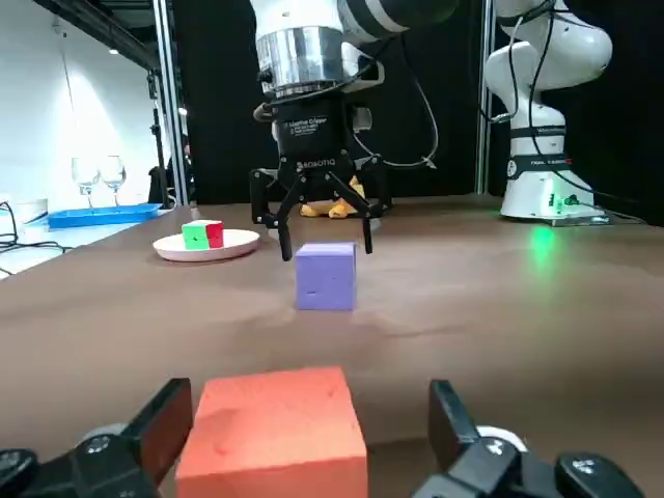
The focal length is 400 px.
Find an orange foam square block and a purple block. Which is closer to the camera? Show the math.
Orange foam square block: at (277, 435), depth ~ 14.2 cm
Purple block: at (324, 265), depth ~ 41.3 cm
Compare the depths: 14.2 < 41.3
Closer to the camera: orange foam square block
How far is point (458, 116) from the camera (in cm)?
153.4
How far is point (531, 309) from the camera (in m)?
0.41
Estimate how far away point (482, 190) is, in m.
1.59
